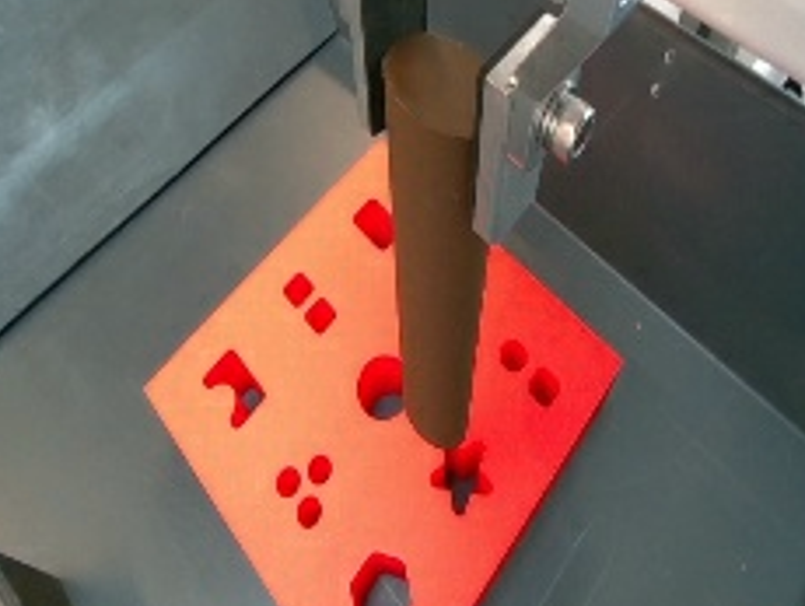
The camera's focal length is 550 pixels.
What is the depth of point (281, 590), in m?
0.310
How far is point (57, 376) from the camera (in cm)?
42.9
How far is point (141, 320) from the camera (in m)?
0.446
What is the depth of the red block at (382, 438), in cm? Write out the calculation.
Actual span ≈ 22.7 cm
Edge pixels: (231, 298), (505, 553)
Apparent span = √((505 − 231)² + (553 − 298)²) = 374 px
Depth = focal length × actual span / apparent span = 550 × 22.7 / 374 = 33.4 cm
